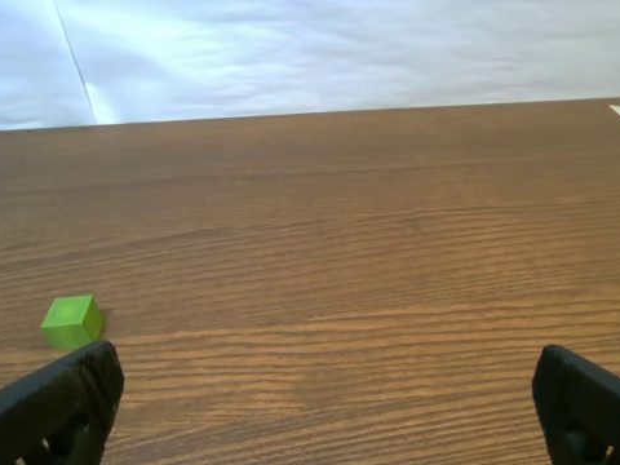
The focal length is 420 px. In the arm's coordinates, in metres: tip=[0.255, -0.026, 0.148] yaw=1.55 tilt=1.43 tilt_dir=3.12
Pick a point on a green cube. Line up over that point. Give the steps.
Green cube: pixel (72, 323)
Spot straight below the gripper: below the picture
Offset right in the picture ≈ -0.175 m
Offset up in the picture ≈ 0.130 m
Picture right, in the arm's axes = (cos(yaw), sin(yaw)) = (cos(1.55), sin(1.55)) = (0.021, 1.000)
Picture up, in the arm's axes = (-sin(yaw), cos(yaw)) = (-1.000, 0.021)
Move = offset right × picture right + offset up × picture up = -0.175 × (0.021, 1.000) + 0.130 × (-1.000, 0.021) = (-0.134, -0.172) m
Target = tip + move = (0.255, -0.026) + (-0.134, -0.172) = (0.121, -0.198) m
Length of the move = √((-0.134)² + (-0.172)²) = 0.218 m
Lined up to begin with (within 0.02 m)? 0.218 ≥ 0.02, so no
